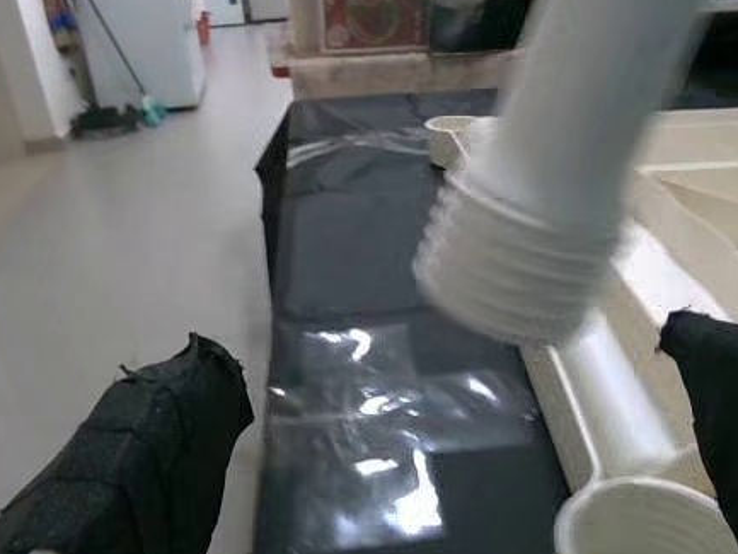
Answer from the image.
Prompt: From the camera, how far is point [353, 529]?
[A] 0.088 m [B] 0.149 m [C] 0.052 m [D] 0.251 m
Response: [D] 0.251 m

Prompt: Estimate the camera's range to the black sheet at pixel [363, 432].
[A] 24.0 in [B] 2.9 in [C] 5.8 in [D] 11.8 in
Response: [D] 11.8 in

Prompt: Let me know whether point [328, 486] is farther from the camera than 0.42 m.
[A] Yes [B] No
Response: [B] No

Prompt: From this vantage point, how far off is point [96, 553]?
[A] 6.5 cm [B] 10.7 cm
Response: [A] 6.5 cm

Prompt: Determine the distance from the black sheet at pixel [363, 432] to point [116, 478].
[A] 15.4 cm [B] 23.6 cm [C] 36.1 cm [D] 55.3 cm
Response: [B] 23.6 cm

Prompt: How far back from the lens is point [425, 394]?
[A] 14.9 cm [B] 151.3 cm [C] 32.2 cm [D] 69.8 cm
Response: [C] 32.2 cm

